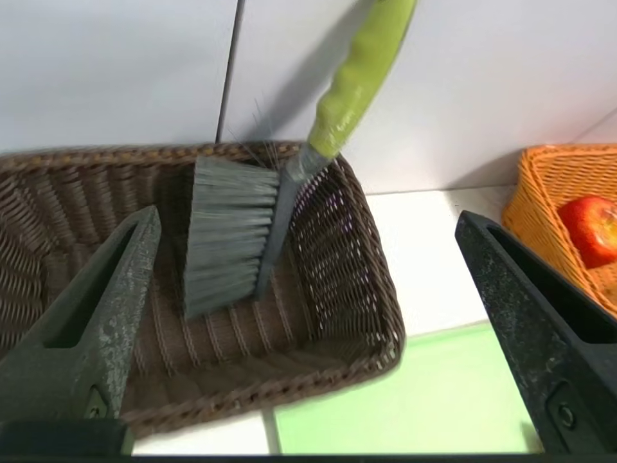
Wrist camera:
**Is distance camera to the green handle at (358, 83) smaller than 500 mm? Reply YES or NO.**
YES

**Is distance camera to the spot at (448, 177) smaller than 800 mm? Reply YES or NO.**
YES

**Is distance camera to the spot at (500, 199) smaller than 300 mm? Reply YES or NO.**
NO

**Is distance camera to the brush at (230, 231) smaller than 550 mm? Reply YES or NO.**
YES

